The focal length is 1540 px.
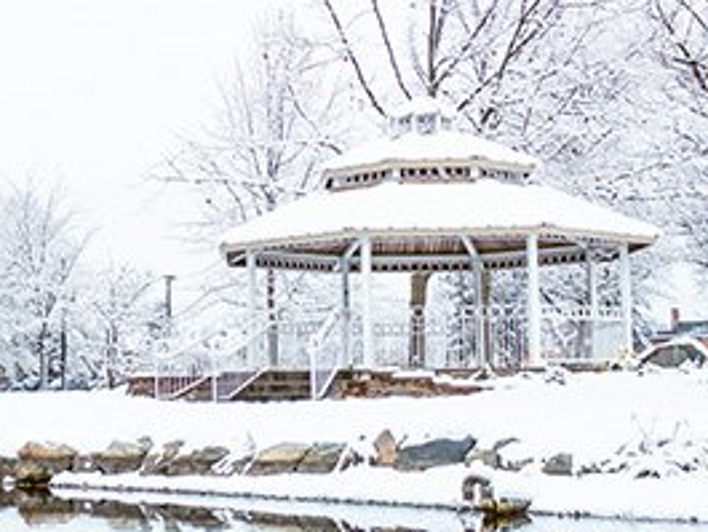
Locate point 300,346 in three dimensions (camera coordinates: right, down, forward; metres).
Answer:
(-0.76, 1.13, 21.87)

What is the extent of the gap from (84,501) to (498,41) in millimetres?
16663

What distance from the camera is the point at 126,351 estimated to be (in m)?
39.8

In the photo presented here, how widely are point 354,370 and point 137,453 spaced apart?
164 inches

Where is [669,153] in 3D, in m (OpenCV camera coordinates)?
(5.66, -2.06, 29.37)

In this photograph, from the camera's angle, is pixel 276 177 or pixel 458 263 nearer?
pixel 458 263

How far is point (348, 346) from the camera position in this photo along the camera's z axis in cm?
2075

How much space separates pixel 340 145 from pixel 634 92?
18.1 ft

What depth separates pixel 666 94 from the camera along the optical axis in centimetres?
3086

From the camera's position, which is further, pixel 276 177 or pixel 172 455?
pixel 276 177

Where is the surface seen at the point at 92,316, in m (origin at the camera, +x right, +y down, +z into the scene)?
(-8.51, 1.68, 49.90)

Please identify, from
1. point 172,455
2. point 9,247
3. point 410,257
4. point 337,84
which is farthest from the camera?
point 9,247

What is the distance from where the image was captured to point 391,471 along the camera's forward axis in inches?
567

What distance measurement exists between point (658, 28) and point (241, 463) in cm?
2060

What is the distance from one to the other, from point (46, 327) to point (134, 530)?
37285 millimetres

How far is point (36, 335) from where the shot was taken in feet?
158

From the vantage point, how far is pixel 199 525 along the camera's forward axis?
1186 centimetres

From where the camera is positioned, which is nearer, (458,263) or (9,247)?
(458,263)

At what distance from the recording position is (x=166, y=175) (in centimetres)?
2935

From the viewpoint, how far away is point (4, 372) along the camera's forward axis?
168 ft

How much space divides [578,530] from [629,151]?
17931mm

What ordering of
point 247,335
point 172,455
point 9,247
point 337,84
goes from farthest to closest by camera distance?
1. point 9,247
2. point 337,84
3. point 247,335
4. point 172,455

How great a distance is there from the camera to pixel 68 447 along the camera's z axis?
50.8ft
